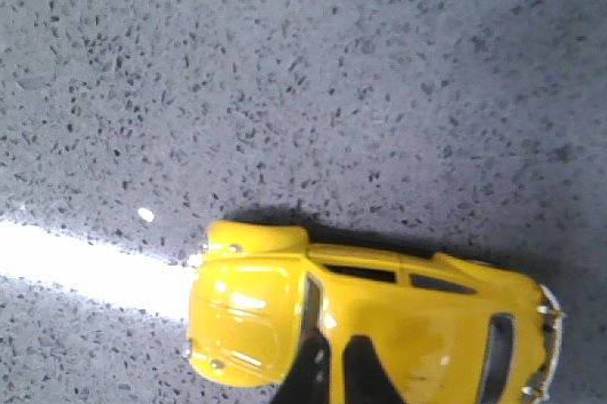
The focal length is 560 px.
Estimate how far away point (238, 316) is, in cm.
15.3
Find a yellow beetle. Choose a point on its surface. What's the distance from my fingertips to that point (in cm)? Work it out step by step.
Where the fingertips would meet: at (333, 376), depth ≈ 11.7 cm
Yellow beetle: at (465, 333), depth ≈ 14.4 cm
Ahead = object depth - fingertip depth = 14.4 - 11.7 = 2.7 cm
Right of the fingertips ≈ 3.4 cm
Down from the fingertips ≈ -0.4 cm
Distance = √(ahead² + right² + down²) = √(2.7² + 3.4² + (-0.4)²) = 4.4 cm
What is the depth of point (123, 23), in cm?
17.5
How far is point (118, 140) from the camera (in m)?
0.177
